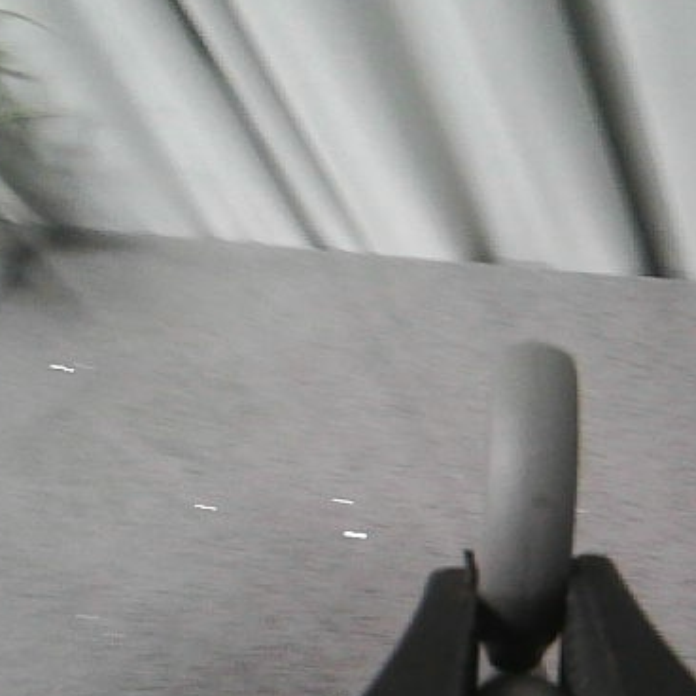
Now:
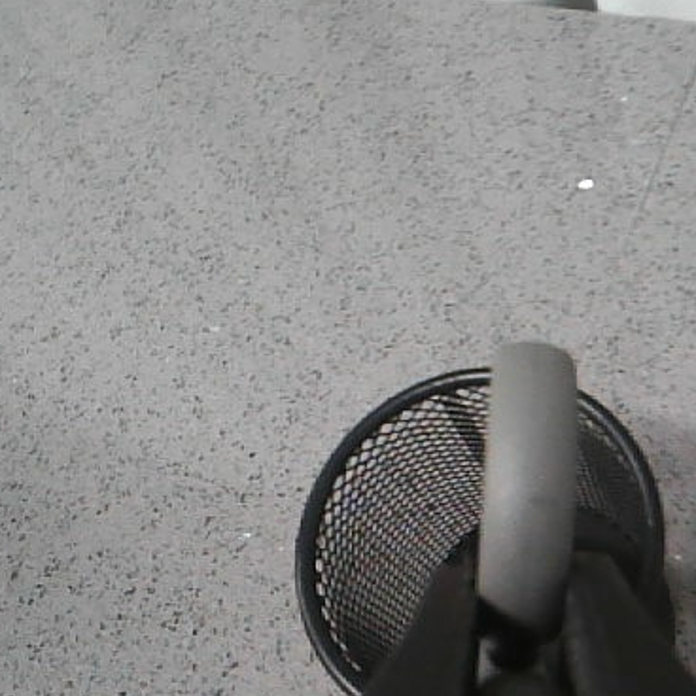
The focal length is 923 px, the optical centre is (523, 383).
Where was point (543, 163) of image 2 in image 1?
out of view
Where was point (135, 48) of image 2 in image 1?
[515, 323]
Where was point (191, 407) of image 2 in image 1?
hidden
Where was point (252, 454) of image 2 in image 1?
hidden
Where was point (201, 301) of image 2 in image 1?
hidden
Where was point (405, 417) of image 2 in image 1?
out of view
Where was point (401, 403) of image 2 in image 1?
out of view
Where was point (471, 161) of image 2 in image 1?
out of view
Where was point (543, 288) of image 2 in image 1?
out of view
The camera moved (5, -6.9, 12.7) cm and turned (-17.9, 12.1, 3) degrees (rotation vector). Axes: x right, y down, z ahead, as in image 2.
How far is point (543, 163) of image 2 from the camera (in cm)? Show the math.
In image 1: out of view, so can't triangulate
Depth by eye: about 39.1 cm
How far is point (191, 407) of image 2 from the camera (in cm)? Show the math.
In image 1: hidden, so can't triangulate
Depth by eye: about 37.0 cm
